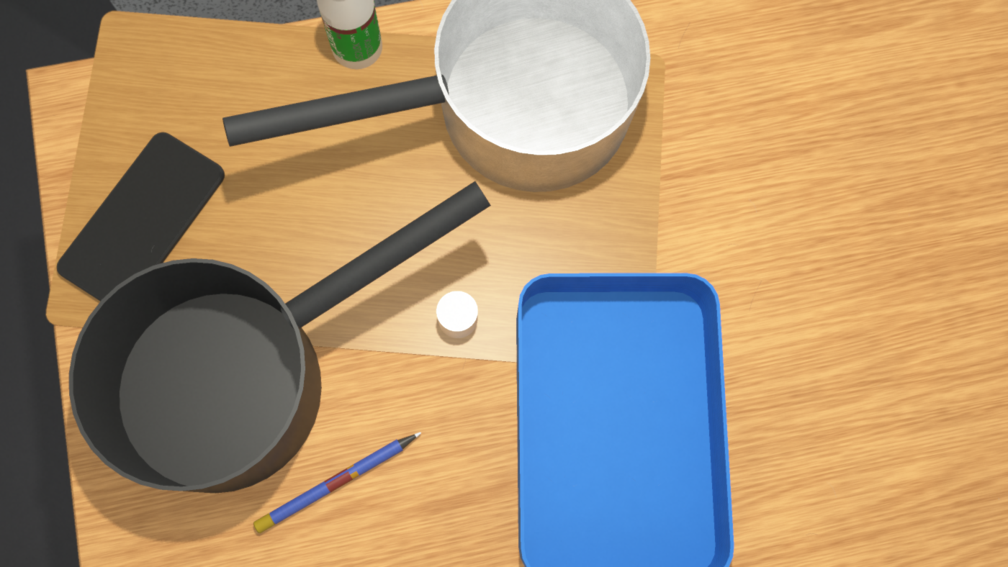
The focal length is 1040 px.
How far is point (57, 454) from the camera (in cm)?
152.1
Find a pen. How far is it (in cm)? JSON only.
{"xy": [333, 483], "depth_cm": 81.9}
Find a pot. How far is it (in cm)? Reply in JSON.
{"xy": [507, 90], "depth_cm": 90.8}
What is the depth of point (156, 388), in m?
0.839
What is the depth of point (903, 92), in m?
0.920
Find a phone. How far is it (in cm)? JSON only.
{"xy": [142, 216], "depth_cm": 87.0}
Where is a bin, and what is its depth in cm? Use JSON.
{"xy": [622, 422], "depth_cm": 84.0}
